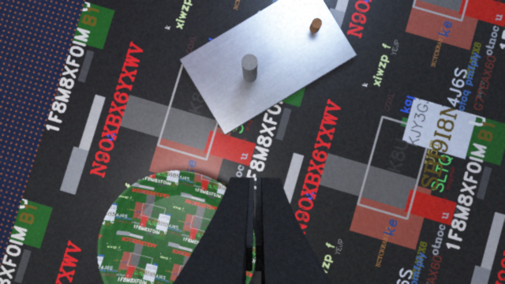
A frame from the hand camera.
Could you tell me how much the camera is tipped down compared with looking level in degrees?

88 deg

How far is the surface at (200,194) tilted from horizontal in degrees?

23 deg

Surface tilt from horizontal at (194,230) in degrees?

0 deg

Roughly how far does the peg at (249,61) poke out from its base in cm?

6.1 centimeters

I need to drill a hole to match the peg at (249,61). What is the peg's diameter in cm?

1.9 centimeters

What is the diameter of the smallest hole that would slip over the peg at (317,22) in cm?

1.4 centimeters

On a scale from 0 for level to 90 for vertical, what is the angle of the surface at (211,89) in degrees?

0 deg

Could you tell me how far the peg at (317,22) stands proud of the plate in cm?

1.6 centimeters

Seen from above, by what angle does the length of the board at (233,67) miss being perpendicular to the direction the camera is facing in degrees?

31 deg

